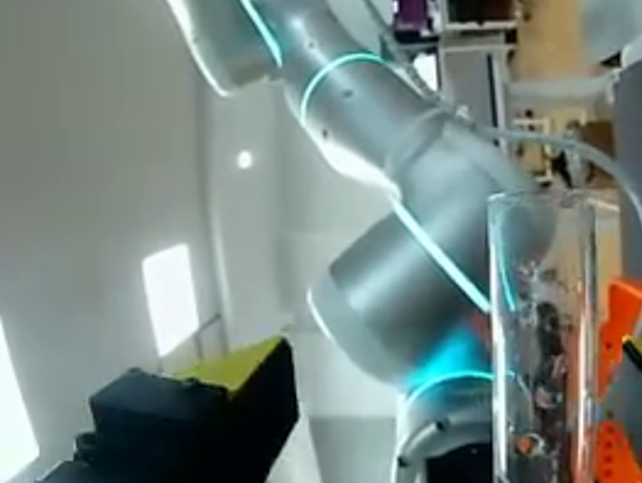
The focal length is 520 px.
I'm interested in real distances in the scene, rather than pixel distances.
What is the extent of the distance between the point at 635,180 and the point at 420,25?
4.685 m

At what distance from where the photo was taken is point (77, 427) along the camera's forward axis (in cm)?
215.7

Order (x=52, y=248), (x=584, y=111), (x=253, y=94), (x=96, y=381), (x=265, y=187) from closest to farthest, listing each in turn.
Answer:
1. (x=52, y=248)
2. (x=96, y=381)
3. (x=584, y=111)
4. (x=253, y=94)
5. (x=265, y=187)

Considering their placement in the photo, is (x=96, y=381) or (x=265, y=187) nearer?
(x=96, y=381)

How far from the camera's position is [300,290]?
5.424 meters

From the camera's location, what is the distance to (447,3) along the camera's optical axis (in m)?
4.329

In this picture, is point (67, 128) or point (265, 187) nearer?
point (67, 128)

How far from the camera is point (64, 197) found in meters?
2.285

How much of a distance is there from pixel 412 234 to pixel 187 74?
3604 millimetres

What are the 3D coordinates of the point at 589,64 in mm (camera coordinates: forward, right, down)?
(2409, 1424, -935)

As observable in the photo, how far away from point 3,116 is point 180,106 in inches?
70.06

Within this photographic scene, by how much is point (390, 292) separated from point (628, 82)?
0.404 m

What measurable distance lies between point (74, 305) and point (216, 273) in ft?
5.453

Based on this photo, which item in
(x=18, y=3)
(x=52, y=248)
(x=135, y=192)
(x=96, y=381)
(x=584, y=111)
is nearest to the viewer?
(x=18, y=3)

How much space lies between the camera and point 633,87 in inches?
19.58

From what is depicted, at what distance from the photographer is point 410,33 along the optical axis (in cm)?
471.0

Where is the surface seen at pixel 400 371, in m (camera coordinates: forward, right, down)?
(0.361, 0.053, 0.093)

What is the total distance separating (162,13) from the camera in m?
3.174

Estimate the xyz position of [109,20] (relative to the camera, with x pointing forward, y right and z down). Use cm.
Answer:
(256.2, -124.8, -113.8)

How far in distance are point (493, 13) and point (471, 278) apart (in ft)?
15.027

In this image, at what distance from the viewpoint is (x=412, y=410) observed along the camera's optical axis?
0.344m

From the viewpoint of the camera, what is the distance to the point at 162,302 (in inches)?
121.74

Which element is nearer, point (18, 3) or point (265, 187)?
point (18, 3)
